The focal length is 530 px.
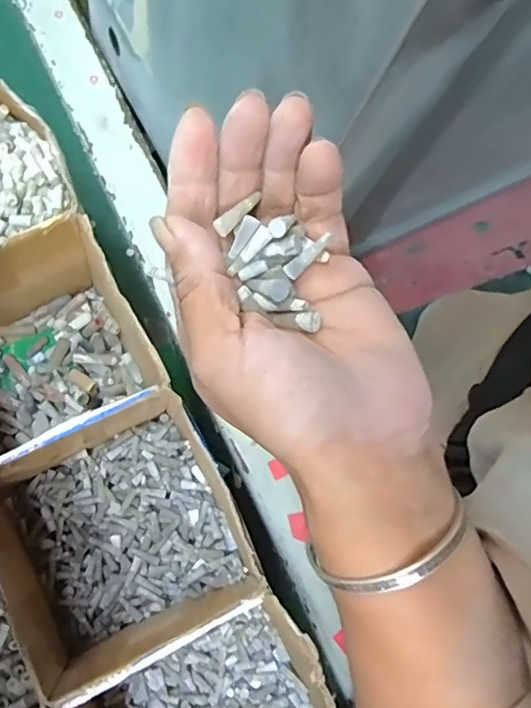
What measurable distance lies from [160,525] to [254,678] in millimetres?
113

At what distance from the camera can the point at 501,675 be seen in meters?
0.215

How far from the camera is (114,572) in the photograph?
339mm

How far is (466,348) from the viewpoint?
1.212 ft

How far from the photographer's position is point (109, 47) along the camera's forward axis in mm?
464

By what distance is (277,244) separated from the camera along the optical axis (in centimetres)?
19.7

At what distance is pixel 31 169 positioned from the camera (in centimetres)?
33.9

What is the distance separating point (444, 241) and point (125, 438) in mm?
328

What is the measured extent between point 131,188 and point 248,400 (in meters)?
0.343

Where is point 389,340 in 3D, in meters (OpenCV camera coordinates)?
(0.038, -0.003, 0.192)

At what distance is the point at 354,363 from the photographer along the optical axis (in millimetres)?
187

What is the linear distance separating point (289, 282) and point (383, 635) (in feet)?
0.439

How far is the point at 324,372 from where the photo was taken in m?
0.175

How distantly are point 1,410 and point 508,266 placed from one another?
17.42 inches

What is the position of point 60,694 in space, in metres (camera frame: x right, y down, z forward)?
(-0.107, 0.178, 0.247)

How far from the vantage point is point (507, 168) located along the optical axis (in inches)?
19.64

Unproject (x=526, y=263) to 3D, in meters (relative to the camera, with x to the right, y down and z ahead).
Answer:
(0.212, -0.073, 0.525)

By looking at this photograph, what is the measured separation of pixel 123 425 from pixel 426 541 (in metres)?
0.225
